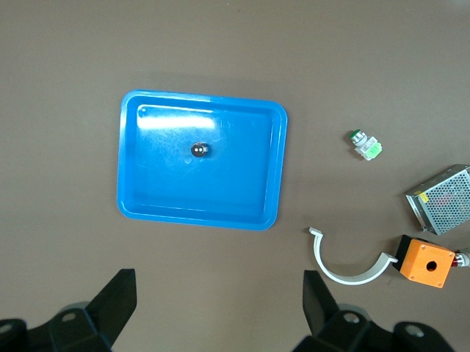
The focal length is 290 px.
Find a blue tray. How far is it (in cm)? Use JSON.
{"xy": [221, 181], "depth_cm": 61.0}
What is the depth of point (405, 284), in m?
0.634
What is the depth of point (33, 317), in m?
0.654
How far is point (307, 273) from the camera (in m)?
0.148
